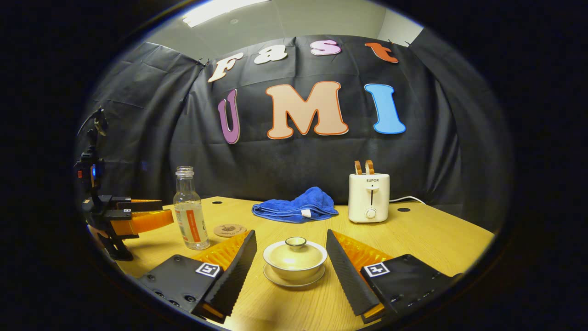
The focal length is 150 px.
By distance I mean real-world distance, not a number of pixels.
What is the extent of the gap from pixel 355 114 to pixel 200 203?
72.2 cm

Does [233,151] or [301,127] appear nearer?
[301,127]

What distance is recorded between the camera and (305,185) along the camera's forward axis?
706mm

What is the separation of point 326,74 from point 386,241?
2.834 feet

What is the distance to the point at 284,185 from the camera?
28.47 inches

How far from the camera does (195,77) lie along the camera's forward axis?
2.662 ft

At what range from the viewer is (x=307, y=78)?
65.5 centimetres

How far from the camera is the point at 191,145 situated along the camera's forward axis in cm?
79.6

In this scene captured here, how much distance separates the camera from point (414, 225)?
0.319 meters

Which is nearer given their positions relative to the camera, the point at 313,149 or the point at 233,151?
the point at 313,149

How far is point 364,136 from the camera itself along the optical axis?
2.042 ft

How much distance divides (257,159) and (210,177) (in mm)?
341

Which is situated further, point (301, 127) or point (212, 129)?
point (212, 129)

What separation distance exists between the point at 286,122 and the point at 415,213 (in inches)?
29.11

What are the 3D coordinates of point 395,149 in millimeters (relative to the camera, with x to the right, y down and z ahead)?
(479, -104, 582)

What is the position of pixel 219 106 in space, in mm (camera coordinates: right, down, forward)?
(-455, -429, 738)

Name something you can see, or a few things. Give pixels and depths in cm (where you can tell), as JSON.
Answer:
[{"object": "round coaster", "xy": [229, 229], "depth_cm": 36.7}, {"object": "blue cloth", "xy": [296, 209], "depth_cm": 53.2}, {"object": "bottle", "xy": [190, 215], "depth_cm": 22.8}, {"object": "table", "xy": [437, 239]}, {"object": "white toaster", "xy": [368, 197], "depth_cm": 41.9}, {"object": "cream teacup", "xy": [295, 260], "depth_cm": 15.9}]

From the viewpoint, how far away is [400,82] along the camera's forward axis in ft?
1.778
